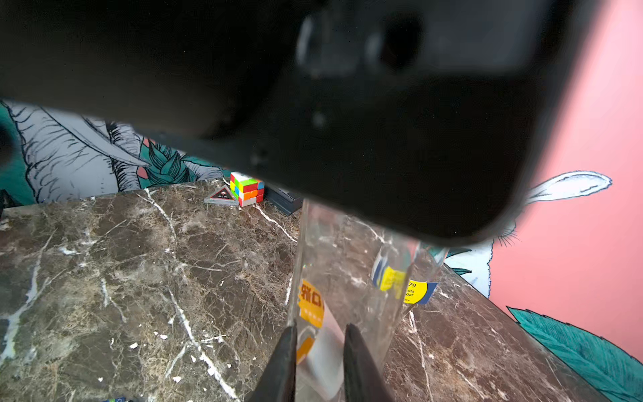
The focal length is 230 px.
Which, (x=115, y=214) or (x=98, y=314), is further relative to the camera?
(x=115, y=214)

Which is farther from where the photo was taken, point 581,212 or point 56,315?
point 581,212

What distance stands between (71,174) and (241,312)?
1.400 feet

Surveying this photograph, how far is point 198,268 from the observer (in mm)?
373

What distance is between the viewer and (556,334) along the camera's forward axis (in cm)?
44.0

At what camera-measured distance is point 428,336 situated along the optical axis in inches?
15.07

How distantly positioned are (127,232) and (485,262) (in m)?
0.721

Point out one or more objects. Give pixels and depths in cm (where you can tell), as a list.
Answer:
- table (139, 278): 33.7 cm
- orange label (310, 304)

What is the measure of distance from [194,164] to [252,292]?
1.219 ft

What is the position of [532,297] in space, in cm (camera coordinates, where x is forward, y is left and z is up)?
(45.6, -43.5, -17.2)

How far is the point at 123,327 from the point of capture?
0.937ft

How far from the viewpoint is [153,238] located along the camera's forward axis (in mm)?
392

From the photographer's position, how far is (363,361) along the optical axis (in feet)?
0.233

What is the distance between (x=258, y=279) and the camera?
382mm

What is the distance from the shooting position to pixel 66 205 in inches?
15.75

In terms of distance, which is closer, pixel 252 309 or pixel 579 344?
pixel 252 309

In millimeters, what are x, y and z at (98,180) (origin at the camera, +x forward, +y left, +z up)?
(464, 455, 50)

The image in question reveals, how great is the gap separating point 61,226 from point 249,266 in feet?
1.012
